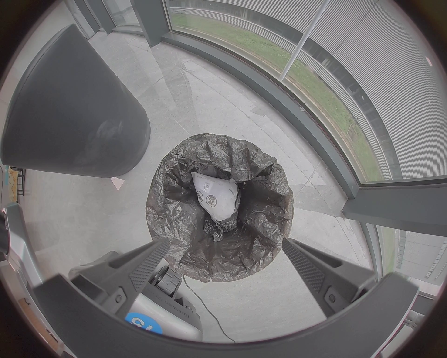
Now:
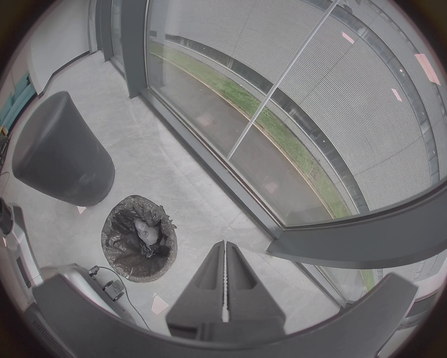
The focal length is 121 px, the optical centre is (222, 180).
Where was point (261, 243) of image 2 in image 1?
[337, 203]
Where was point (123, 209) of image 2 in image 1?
[184, 155]
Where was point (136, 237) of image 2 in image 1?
[198, 205]
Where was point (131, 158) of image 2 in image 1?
[169, 103]
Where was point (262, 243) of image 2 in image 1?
[338, 202]
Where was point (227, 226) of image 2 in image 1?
[306, 181]
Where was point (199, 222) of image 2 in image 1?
hidden
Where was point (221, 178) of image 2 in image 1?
[297, 118]
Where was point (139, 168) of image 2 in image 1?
[183, 112]
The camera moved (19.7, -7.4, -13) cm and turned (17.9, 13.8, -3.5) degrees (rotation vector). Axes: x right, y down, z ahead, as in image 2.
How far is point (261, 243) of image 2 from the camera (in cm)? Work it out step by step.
Same point in image 1: (337, 203)
Lens distortion: too large to triangulate
Depth ≈ 61.2 cm
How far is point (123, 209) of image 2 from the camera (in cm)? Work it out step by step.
Same point in image 1: (184, 155)
Lens distortion: too large to triangulate
Depth ≈ 29.0 cm
